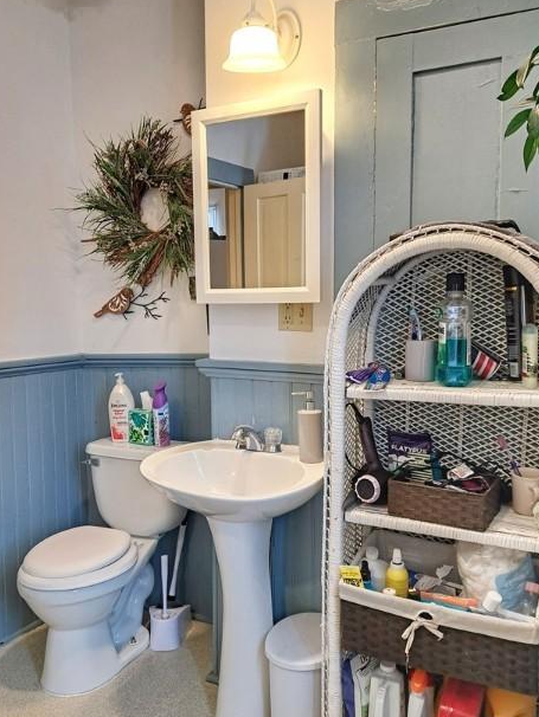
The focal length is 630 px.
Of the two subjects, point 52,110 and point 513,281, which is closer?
point 513,281

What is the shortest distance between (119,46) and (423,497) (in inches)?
81.1

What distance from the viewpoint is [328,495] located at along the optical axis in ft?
5.10

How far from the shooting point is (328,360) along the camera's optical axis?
60.1 inches

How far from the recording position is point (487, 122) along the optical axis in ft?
5.24

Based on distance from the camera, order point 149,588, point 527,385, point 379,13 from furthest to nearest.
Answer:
1. point 149,588
2. point 379,13
3. point 527,385

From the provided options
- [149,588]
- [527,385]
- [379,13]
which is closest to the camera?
[527,385]

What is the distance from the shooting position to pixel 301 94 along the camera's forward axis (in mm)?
1759

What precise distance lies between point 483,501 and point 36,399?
1714 mm

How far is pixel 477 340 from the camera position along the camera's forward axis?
162 cm

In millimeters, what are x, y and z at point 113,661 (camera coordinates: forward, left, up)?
(2136, 533, -1034)

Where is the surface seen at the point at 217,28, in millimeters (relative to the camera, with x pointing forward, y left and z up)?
(1957, 165, 1043)

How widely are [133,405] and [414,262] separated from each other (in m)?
1.27

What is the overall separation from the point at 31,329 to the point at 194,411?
0.71 meters

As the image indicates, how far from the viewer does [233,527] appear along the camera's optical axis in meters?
1.73

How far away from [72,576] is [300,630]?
27.9 inches

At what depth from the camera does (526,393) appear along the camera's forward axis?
1.37 meters

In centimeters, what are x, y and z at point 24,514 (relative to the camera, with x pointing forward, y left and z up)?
(237, 94, -59)

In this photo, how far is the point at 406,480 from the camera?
153 cm

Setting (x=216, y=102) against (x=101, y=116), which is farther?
(x=101, y=116)

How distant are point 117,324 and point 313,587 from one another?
1283 mm

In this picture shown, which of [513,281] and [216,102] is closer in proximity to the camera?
[513,281]

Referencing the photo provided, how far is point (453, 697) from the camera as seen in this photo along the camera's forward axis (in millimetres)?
1498
